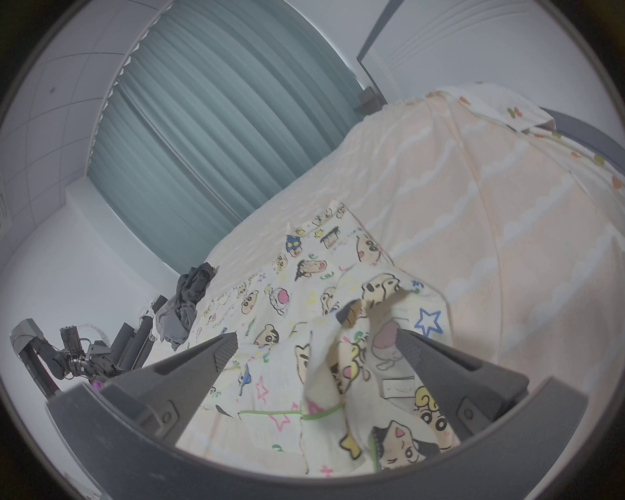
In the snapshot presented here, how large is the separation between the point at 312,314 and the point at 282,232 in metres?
0.36

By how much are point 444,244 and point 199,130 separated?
189.2cm

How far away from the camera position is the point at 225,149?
130.7 cm

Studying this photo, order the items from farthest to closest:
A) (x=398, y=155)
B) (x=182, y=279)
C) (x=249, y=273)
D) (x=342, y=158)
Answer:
(x=182, y=279), (x=342, y=158), (x=249, y=273), (x=398, y=155)

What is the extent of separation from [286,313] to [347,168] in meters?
0.42

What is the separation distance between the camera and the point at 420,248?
164 millimetres

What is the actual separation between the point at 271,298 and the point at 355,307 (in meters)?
0.19

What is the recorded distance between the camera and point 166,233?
179.6 centimetres

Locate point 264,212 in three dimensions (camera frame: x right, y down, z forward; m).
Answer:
(-0.298, -0.232, 1.023)

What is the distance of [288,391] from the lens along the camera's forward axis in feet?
0.38

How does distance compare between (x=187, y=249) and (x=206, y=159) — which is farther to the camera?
(x=187, y=249)

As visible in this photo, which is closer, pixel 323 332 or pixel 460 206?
pixel 323 332

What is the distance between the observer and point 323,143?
52.51 inches

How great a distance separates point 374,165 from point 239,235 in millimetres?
954

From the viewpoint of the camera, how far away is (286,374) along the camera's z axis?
0.407 feet

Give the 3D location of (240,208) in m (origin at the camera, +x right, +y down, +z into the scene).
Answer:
(-0.751, -0.438, 1.669)

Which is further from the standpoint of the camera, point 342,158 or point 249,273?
point 342,158

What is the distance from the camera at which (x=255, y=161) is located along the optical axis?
4.600ft

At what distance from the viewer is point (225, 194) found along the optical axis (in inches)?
61.68

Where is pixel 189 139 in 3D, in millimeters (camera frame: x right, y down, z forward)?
(-1161, -1045, 1198)

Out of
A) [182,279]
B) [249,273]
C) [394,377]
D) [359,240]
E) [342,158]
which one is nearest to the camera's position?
[394,377]

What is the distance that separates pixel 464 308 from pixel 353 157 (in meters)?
0.46

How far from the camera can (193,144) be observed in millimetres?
1233
